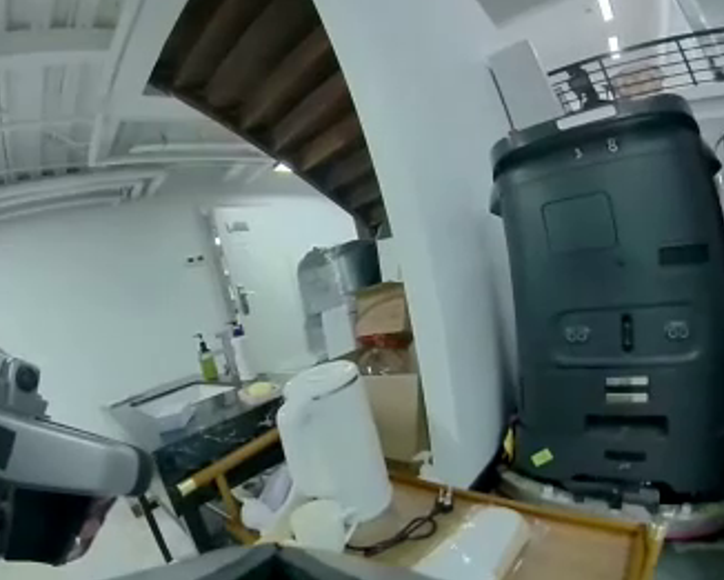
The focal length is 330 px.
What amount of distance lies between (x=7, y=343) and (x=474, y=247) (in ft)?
10.823

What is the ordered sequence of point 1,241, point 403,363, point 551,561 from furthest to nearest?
point 1,241
point 403,363
point 551,561

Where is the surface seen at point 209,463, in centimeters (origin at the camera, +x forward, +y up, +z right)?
(55.4, -33.4, -29.6)

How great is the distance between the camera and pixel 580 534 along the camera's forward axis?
357 mm

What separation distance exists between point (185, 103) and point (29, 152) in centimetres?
141.7

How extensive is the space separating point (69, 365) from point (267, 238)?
2496 millimetres

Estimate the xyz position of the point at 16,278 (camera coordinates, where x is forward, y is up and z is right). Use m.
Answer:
(2.004, 0.314, -2.844)

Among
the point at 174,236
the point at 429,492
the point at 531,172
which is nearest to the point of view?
the point at 429,492

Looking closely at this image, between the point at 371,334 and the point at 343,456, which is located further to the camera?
the point at 371,334

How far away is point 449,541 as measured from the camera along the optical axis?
38.1 cm

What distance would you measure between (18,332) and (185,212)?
1.999 meters

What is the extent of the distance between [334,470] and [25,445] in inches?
18.40

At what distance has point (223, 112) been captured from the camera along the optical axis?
223.3 centimetres

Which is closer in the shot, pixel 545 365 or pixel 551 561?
pixel 551 561

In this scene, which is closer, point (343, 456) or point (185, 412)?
point (343, 456)

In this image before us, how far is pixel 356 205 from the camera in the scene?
10.093 ft

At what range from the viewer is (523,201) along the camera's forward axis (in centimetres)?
84.8

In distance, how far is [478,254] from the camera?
1.126 m

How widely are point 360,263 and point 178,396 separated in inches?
55.90

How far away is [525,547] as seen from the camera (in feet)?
1.184

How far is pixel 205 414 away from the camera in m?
0.664

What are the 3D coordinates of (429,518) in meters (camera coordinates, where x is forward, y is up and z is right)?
(0.459, -0.353, 0.125)

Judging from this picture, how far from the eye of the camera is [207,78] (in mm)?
2047
